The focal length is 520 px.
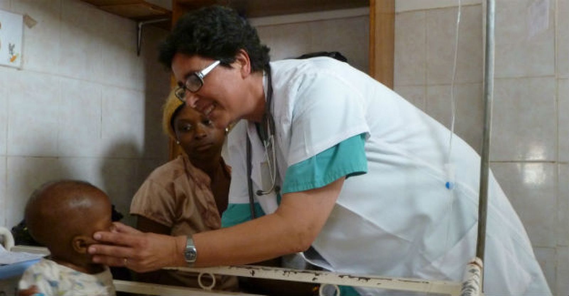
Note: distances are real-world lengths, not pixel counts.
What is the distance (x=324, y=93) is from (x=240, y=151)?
1.19 feet

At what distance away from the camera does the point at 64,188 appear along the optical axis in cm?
108

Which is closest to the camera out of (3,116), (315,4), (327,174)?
(327,174)

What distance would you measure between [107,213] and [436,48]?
1656mm

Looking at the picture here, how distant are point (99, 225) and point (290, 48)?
66.8 inches

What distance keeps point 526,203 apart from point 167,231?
1.42 m

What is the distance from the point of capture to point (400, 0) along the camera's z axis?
2.31m

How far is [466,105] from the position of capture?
7.32 feet

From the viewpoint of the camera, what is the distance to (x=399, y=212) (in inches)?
44.9

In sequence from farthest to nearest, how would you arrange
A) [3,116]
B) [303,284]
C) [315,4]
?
[315,4], [3,116], [303,284]

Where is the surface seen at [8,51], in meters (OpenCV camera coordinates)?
(-1.00, -0.35, 1.90)

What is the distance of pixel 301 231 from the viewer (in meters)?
0.95

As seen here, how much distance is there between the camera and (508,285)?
1171 mm

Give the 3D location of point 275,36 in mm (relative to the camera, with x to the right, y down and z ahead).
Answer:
(-45, -559, 2621)

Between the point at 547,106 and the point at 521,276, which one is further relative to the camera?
the point at 547,106

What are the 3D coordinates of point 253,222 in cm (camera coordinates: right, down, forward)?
(-6, 14, 97)

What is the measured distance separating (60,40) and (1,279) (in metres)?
1.08

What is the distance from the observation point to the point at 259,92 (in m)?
1.15

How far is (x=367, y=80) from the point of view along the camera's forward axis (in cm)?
113

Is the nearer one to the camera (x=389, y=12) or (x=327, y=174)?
(x=327, y=174)

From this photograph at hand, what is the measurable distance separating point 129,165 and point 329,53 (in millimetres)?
1127

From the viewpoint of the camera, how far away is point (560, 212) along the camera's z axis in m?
2.08

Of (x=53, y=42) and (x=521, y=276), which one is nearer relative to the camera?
(x=521, y=276)
